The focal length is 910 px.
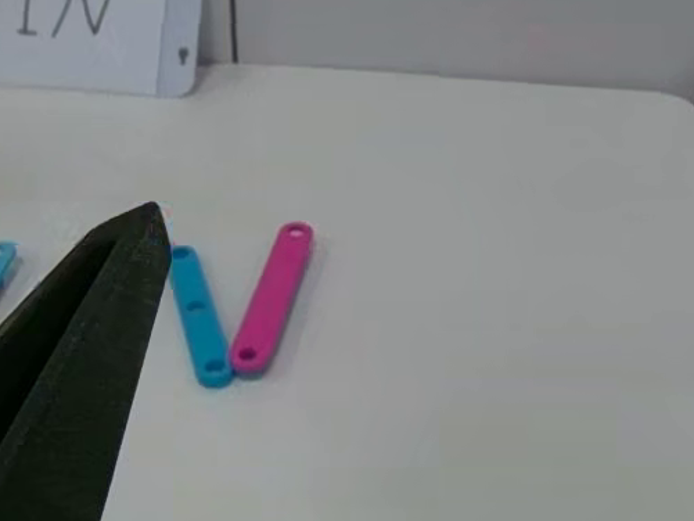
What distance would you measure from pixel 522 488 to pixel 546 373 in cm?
8.1

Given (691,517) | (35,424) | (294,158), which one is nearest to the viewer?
(35,424)

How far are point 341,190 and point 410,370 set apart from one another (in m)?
0.182

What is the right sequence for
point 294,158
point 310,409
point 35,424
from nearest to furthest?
point 35,424 → point 310,409 → point 294,158

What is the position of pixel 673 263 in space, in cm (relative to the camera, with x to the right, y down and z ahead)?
(20.3, 0.2, 54.1)

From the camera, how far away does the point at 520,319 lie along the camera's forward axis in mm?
494

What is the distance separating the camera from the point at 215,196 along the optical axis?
59.4 centimetres

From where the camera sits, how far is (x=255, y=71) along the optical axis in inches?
29.71

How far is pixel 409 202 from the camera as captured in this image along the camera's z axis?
1.946 ft

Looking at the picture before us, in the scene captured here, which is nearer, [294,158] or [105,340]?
[105,340]

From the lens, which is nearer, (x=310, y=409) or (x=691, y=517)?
(x=691, y=517)

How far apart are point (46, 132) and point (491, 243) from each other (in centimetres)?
32.6

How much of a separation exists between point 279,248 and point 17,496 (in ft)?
1.439

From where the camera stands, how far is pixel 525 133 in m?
0.678

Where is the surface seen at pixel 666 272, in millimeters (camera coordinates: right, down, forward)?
(195, 7, 532)

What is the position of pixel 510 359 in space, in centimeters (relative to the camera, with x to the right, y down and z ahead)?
(8.6, 5.2, 46.4)

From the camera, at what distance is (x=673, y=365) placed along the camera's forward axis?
1.511 feet

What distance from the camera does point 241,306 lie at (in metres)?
0.500

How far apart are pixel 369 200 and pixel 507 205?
0.301 ft

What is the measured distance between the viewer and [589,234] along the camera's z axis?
0.566 metres

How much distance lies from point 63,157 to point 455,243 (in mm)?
273

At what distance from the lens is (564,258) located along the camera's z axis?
54.4 centimetres

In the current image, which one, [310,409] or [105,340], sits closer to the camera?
[105,340]
